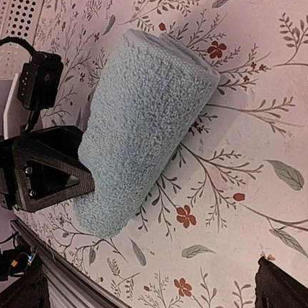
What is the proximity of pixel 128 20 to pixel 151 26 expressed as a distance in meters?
0.040

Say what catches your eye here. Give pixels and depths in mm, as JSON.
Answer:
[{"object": "towel", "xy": [144, 114], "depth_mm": 140}]

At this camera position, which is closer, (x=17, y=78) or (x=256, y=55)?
(x=256, y=55)

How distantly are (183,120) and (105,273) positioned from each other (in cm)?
21.8

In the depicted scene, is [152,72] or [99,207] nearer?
[152,72]

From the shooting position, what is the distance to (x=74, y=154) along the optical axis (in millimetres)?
242

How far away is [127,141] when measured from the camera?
0.496 ft

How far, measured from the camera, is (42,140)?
222 mm

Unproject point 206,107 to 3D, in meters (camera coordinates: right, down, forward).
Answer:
(0.036, -0.032, 0.165)

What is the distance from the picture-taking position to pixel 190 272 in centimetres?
17.7

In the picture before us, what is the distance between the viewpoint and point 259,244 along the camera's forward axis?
0.137 meters

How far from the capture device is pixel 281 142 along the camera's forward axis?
0.128 m

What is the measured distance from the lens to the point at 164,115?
0.139 meters

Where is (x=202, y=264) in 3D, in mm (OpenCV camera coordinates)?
(36, 83, 169)

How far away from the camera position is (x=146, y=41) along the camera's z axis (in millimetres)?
126

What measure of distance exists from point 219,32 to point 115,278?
26.2 centimetres

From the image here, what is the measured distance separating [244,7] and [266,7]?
0.017 meters
